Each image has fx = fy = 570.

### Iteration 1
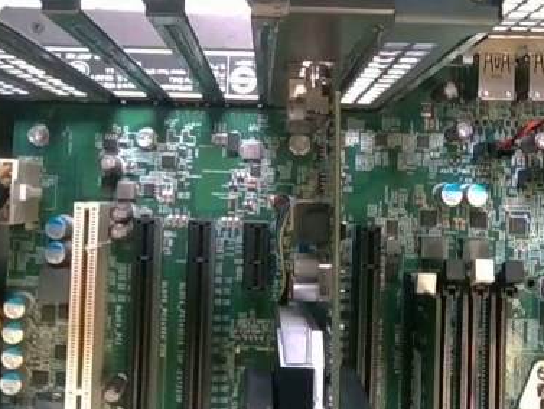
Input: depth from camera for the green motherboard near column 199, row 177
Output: 216 mm from the camera.

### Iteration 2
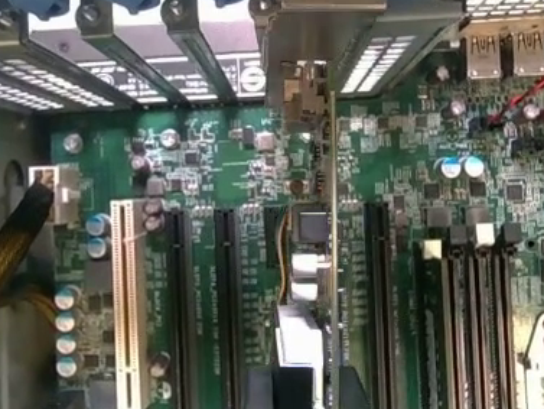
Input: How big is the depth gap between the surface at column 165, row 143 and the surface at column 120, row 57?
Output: Looks like 84 mm.
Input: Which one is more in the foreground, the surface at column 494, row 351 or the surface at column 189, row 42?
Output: The surface at column 189, row 42 is nearer the lens.
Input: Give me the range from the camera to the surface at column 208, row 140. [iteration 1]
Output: Roughly 216 mm from the viewpoint.
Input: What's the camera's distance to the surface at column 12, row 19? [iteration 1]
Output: Somewhere near 120 mm.
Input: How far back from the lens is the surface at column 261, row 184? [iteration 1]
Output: Roughly 216 mm.
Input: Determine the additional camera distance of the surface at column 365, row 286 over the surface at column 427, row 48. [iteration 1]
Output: 83 mm behind.
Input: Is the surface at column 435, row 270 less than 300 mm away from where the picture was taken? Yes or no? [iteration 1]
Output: yes
